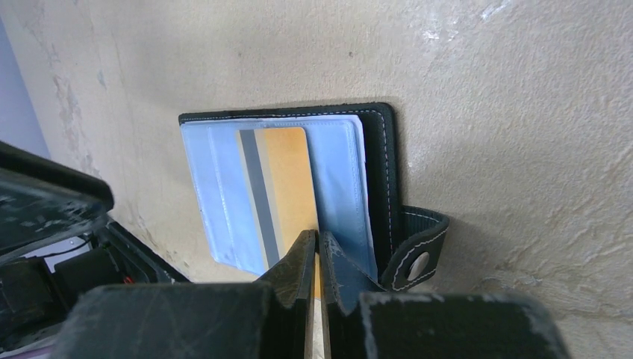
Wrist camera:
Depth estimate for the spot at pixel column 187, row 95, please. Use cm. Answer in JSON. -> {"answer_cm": 20.9}
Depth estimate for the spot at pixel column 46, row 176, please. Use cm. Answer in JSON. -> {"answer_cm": 13.4}
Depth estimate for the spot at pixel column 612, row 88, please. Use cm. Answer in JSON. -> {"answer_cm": 8.1}
